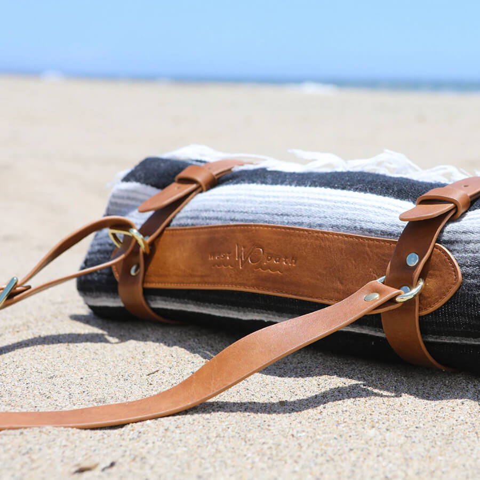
the brown leather seen at (284, 264) range from camera - 0.612 m
max dimension of the brass d-ring seen at (408, 293) - 0.029 m
longest extent of the brown leather seen at (284, 264) - 0.242 m
